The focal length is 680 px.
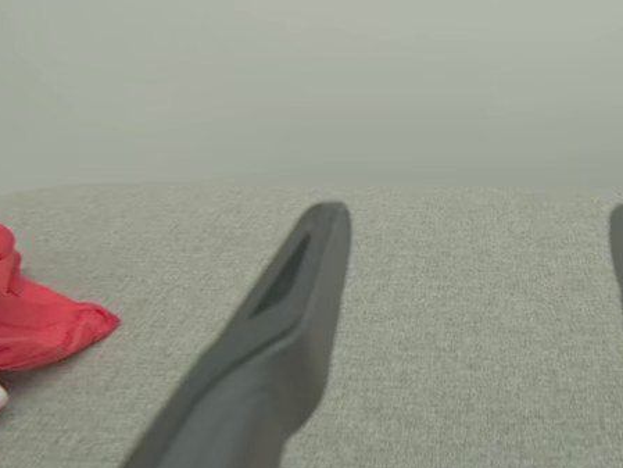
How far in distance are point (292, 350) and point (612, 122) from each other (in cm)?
67.7

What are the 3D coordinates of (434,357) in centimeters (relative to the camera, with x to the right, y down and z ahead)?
(5.3, 5.4, 29.5)

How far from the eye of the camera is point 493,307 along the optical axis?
318mm

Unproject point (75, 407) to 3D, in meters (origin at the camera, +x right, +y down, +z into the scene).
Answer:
(-0.089, 0.068, 0.307)

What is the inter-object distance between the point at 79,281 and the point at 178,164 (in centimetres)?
45.3

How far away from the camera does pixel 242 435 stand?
7.5 cm

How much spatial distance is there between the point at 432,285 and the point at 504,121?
412 mm

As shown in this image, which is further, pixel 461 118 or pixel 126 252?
pixel 461 118

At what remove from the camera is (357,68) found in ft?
2.350

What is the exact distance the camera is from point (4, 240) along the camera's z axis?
320mm

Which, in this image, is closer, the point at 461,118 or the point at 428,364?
the point at 428,364

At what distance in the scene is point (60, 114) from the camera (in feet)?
2.756

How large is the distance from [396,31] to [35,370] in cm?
48.1

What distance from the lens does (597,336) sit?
0.943ft

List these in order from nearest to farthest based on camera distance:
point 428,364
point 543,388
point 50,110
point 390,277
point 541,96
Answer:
point 543,388 → point 428,364 → point 390,277 → point 541,96 → point 50,110

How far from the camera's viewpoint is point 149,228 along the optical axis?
1.459 ft

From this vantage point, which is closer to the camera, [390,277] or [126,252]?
[390,277]

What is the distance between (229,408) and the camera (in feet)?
0.250

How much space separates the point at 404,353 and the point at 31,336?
0.154m

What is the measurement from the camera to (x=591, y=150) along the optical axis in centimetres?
68.9

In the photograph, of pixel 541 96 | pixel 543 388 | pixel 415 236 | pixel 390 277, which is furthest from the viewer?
pixel 541 96

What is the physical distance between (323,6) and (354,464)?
536 mm

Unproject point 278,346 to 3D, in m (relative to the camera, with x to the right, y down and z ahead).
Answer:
(-0.003, 0.013, 0.083)
